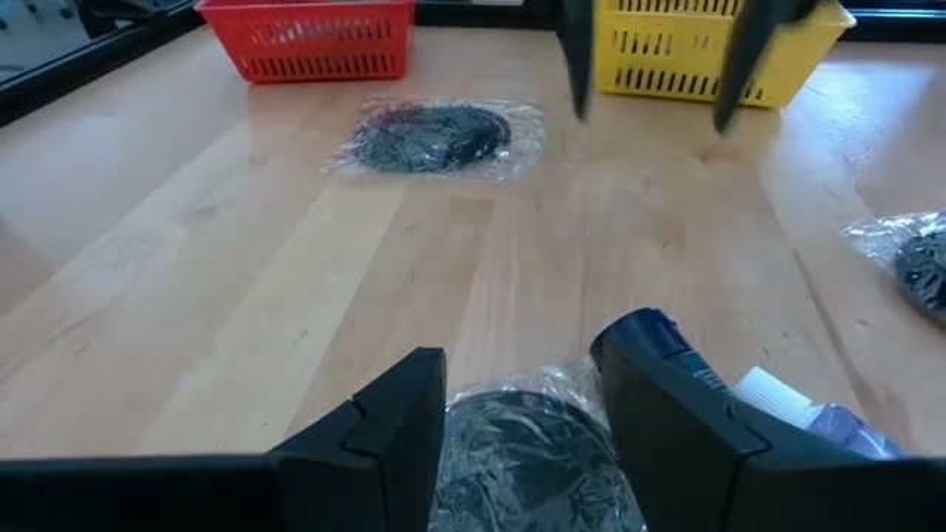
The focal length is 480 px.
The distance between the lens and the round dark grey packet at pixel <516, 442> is 0.147 meters.
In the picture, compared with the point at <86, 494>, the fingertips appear higher.
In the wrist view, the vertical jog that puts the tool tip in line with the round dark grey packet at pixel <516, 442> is 0.044 meters down.
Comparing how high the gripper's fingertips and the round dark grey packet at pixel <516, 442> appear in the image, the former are higher.
